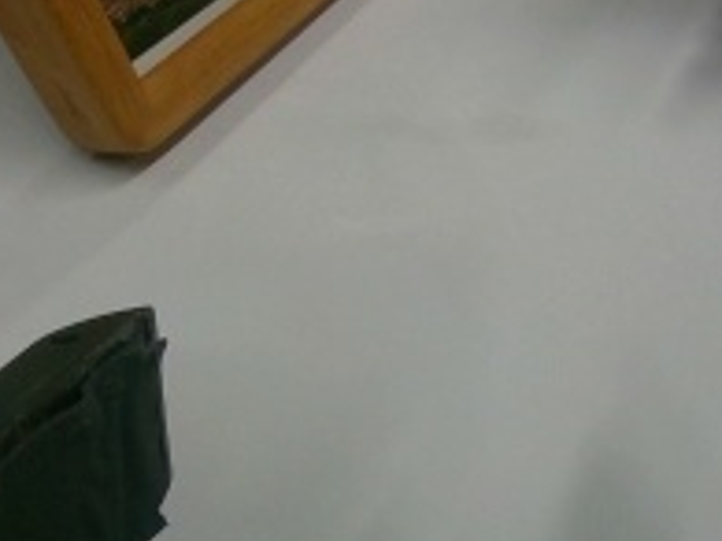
point (294, 142) compared to point (605, 409), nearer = point (605, 409)
point (642, 487) ↔ point (124, 376) distance = 4.1 inches
distance camera to point (642, 487) = 5.8 inches
estimated depth of point (290, 331) = 6.6 inches
point (605, 409) to point (290, 331) dist = 2.6 inches
